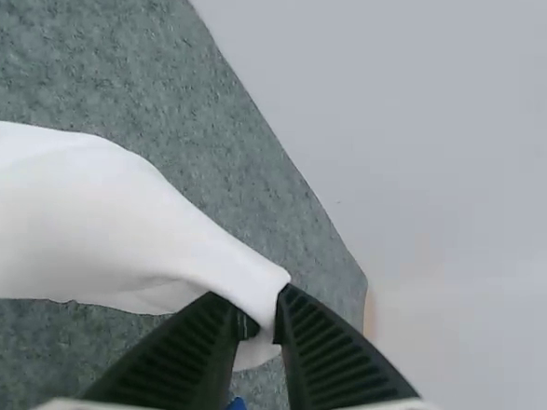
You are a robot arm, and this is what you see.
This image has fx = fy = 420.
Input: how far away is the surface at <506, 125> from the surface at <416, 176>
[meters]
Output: I'd say 0.096 meters.
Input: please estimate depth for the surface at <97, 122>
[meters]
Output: Roughly 0.263 meters.
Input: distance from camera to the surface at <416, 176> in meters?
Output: It's about 0.434 meters away.
